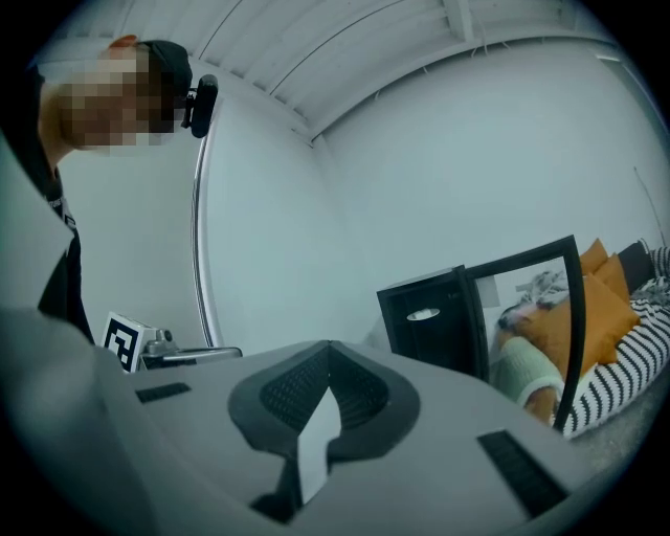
### how much behind the spot at (420, 296) is the spot at (425, 181)
Measure in centimetres. Format: JSON
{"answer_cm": 30.5}

### how much behind the spot at (211, 209) is the spot at (429, 227)
Measure in centimetres. Format: JSON
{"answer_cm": 38.2}

### how much behind the spot at (284, 313) is the spot at (456, 198)
Measure in centimetres. Format: JSON
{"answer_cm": 13.7}

### Is the spot at (319, 225) at less than 200 centimetres from the camera? Format: JSON
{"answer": true}

### What's the distance between the spot at (284, 313) and the spot at (429, 227)? Measure in centimetres. Format: JSON
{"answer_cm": 105.0}

